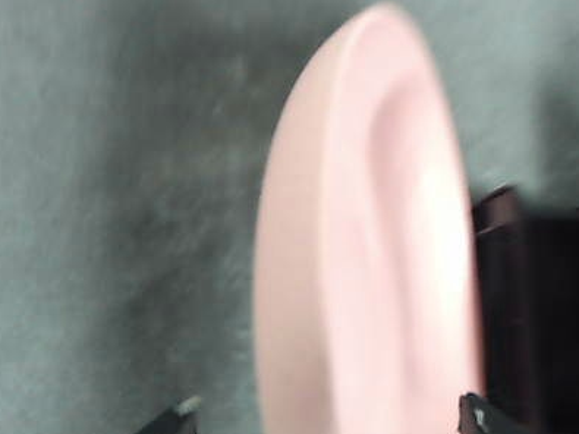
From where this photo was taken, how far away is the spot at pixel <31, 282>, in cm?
Approx. 28.4 cm
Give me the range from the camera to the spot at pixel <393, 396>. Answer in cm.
Approx. 24.6 cm
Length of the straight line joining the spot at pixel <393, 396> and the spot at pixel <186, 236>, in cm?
Approx. 11.6 cm
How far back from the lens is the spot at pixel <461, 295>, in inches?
Approx. 10.8 in
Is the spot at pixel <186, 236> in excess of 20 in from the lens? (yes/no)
No
